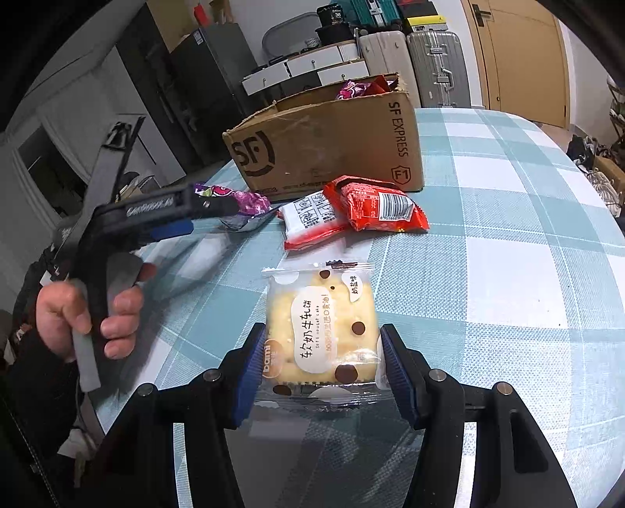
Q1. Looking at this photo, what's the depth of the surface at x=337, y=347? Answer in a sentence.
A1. The depth is 10.8 centimeters.

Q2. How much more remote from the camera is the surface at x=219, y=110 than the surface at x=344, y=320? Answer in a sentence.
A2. My estimate is 176.9 centimeters.

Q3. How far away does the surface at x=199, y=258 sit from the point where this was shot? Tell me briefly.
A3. Somewhere near 29.0 centimeters.

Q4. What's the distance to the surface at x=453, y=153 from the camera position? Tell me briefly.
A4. Around 27.3 centimeters.

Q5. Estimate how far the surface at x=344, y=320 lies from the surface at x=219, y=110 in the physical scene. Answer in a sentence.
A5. It comes to 266.2 centimeters.

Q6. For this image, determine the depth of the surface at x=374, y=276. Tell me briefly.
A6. Somewhere near 18.3 centimeters.

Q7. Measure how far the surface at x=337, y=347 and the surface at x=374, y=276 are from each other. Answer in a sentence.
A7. They're about 8.8 centimeters apart.

